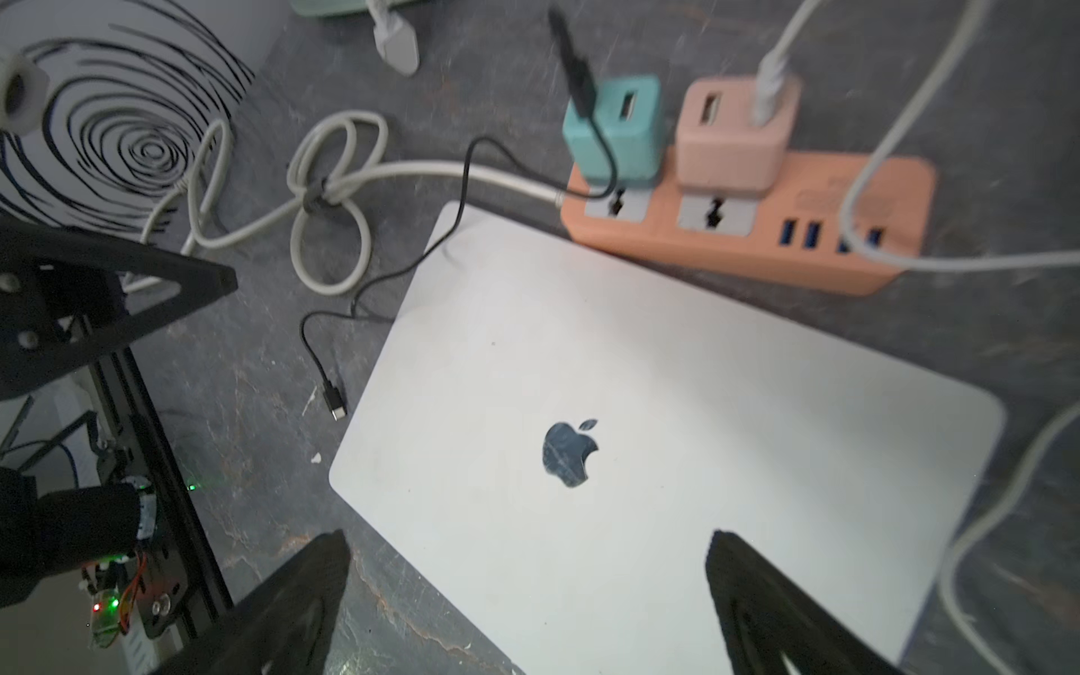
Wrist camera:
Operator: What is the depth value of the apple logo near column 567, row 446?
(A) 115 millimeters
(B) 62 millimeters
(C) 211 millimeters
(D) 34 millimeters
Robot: (C)
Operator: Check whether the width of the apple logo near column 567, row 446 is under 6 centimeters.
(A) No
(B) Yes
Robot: (B)
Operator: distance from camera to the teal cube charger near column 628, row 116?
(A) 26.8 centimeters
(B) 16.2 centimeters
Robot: (B)
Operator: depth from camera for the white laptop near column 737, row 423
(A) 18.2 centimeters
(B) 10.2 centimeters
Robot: (A)
